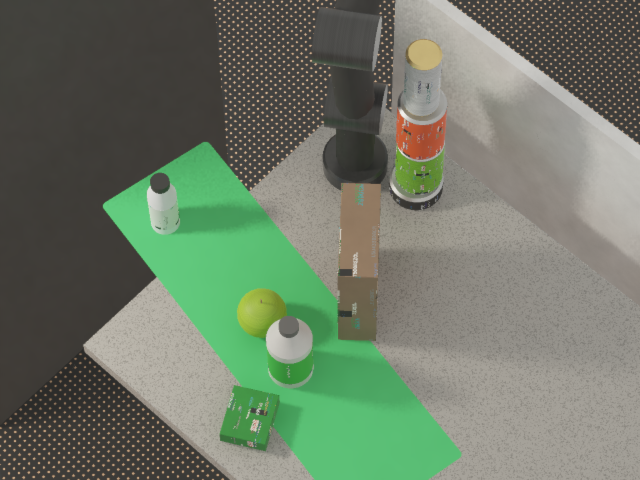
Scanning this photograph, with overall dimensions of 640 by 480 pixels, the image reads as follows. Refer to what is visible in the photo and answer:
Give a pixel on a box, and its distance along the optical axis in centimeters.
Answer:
[358,261], 331.4 centimeters

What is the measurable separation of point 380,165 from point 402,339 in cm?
29.0

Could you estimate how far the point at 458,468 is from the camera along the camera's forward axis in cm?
338.6

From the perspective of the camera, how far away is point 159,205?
3.497 meters

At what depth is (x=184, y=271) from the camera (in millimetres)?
3546

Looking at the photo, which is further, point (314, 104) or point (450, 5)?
point (314, 104)

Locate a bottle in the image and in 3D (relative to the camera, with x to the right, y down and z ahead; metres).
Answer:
(290,352), at (-0.043, 0.165, 3.355)

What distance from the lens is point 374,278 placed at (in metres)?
3.304

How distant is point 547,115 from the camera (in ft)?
11.506

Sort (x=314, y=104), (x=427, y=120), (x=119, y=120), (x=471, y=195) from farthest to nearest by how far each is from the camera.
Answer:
(x=314, y=104) > (x=119, y=120) > (x=471, y=195) > (x=427, y=120)

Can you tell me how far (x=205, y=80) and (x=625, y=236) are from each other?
2.917 feet

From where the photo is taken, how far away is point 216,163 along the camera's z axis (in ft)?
11.934

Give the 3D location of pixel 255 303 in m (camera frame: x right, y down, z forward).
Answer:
(-0.097, 0.095, 3.441)

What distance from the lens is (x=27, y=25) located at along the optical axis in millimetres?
3482

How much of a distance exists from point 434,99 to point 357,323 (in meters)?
0.360

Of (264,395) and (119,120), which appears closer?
(264,395)

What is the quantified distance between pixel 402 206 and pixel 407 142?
0.183 metres

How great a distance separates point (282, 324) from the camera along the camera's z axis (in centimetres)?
333.7

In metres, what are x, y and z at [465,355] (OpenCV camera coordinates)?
(0.221, 0.175, 3.474)
